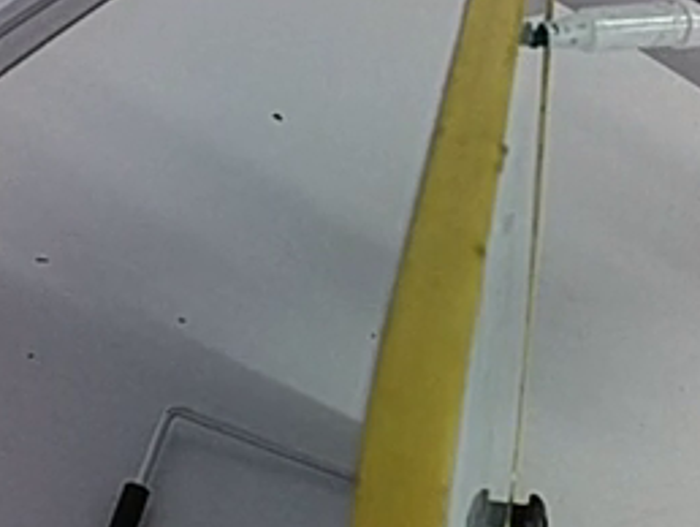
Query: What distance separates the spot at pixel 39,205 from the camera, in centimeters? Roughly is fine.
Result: Estimated at 44 centimeters.
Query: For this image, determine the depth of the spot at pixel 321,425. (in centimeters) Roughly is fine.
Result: Maybe 41 centimeters.
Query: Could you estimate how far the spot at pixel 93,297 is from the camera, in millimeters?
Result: 417 millimeters.
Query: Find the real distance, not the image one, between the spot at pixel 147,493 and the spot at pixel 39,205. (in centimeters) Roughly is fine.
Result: They're about 17 centimeters apart.
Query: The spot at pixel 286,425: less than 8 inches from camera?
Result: no
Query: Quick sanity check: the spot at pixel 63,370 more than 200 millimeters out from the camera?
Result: yes
